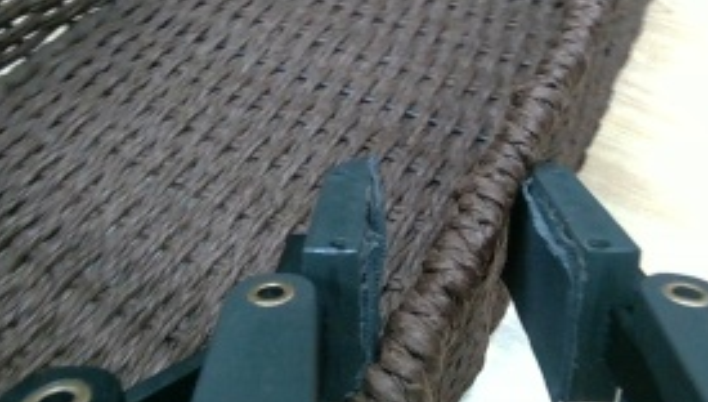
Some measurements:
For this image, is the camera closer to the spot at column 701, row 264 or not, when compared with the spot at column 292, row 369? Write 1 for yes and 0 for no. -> 0
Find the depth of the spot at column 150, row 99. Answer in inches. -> 9.7
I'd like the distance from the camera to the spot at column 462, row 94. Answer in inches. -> 8.9
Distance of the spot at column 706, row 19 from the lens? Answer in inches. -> 10.9
